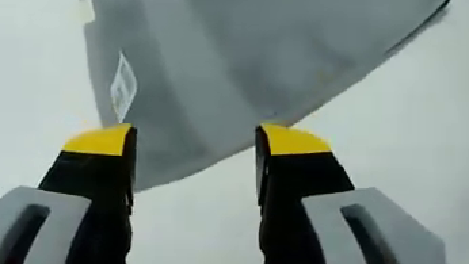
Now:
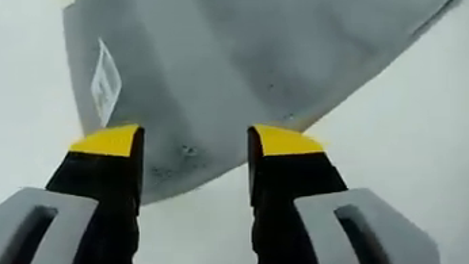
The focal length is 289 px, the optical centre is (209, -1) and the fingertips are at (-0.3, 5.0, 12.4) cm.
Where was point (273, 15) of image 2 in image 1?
[266, 34]
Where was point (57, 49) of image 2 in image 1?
[78, 61]
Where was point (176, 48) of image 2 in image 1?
[183, 61]
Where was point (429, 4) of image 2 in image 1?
[410, 22]
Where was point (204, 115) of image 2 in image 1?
[204, 116]
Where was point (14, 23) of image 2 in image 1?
[37, 37]
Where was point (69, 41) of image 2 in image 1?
[90, 54]
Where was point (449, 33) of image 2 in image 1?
[427, 47]
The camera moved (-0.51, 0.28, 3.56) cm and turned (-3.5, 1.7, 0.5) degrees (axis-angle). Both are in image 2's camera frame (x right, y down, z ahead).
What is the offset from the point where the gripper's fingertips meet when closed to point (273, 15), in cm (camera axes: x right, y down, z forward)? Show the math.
In image 1: (266, 34)
Lens distortion: small
With the camera's turn undone = (266, 34) rotated by (3.5, -1.7, -0.5) degrees = (257, 16)
Disparity in x = 257 - 273 = -16 px
Pixels from centre = 257 - 209 = 48 px
Depth = (focal length × move right - pixels from centre × move ahead) / disparity = (289 × (-0.51) - 48 × 3.56) / (-16) = (-147.39 - 170.88) / (-16) = -318.27 / (-16) = 19.9 cm
Right of the camera = (x - centre x) × depth / focal length = (273 - 209) × 19.9 / 289 = 4.4 cm
Down from the camera = (y - centre y) × depth / focal length = (15 - (-1)) × 19.9 / 289 = 1.1 cm
Offset = (right, down, depth) - fingertips = (4.4, 1.1, 19.9) - (-0.3, 5.0, 12.4) = (4.7, -3.9, 7.5) cm
If I closed now, would that point be between the fingertips? no
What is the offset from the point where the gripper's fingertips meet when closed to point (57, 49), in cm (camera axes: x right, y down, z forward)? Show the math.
In image 1: (78, 61)
Lens distortion: too large to triangulate
Depth ≈ 19.2 cm
Right of the camera ≈ -11.3 cm
Down from the camera ≈ 3.8 cm
Offset = (right, down, depth) - fingertips = (-11.3, 3.8, 19.2) - (-0.3, 5.0, 12.4) = (-11.0, -1.2, 6.8) cm
If I closed now, would that point be between the fingertips? no
